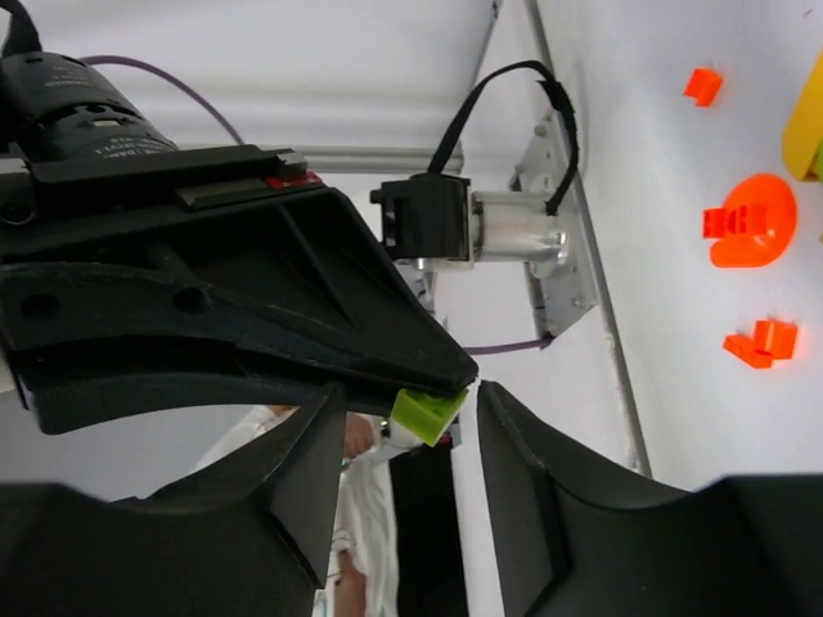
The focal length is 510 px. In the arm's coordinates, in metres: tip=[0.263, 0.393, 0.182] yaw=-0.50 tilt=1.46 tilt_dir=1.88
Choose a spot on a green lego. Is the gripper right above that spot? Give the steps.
Green lego: at (426, 415)
Going straight down, the gripper lands at: (411, 388)
Error right in the picture ≈ 0.006 m
Error up in the picture ≈ -0.007 m
Picture right, in the arm's axes = (cos(yaw), sin(yaw)) = (cos(-0.50), sin(-0.50)) = (0.878, -0.479)
Picture up, in the arm's axes = (-sin(yaw), cos(yaw)) = (0.479, 0.878)
Move = error right × picture right + error up × picture up = 0.006 × (0.878, -0.479) + (-0.007) × (0.479, 0.878) = (0.002, -0.009) m
New position = tip + move = (0.263, 0.393) + (0.002, -0.009) = (0.265, 0.384) m
Distance to move = √(0.002² + (-0.009)²) = 0.009 m
Lined up (within 0.02 m)? 0.009 < 0.02, so yes
